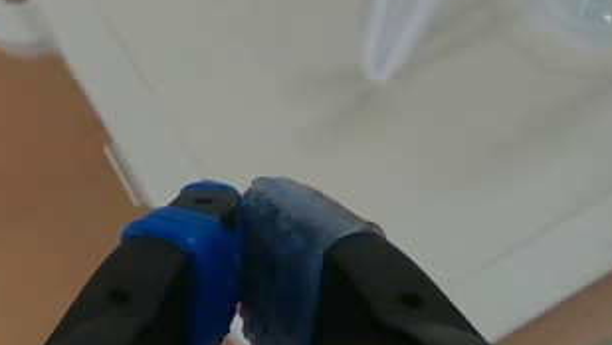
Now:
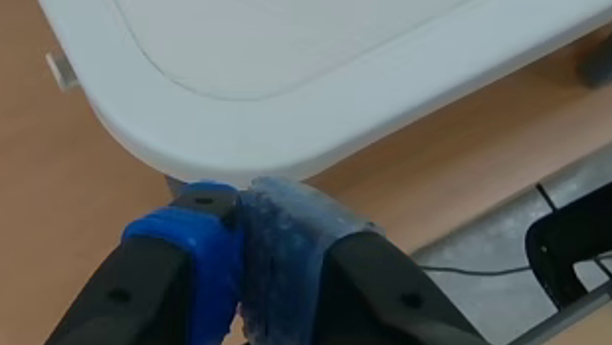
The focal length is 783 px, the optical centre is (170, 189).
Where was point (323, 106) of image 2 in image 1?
hidden
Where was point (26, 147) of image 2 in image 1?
hidden
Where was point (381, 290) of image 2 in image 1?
on the gripper
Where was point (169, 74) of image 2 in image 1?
hidden
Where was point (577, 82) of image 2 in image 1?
out of view
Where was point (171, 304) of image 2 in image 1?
on the gripper
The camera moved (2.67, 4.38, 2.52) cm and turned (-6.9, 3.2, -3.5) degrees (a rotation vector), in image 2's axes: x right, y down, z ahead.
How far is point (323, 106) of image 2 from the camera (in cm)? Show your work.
Same point in image 1: hidden, so can't triangulate
Depth ≈ 24.5 cm
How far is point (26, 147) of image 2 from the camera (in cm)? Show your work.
Same point in image 1: hidden, so can't triangulate
Depth ≈ 48.8 cm
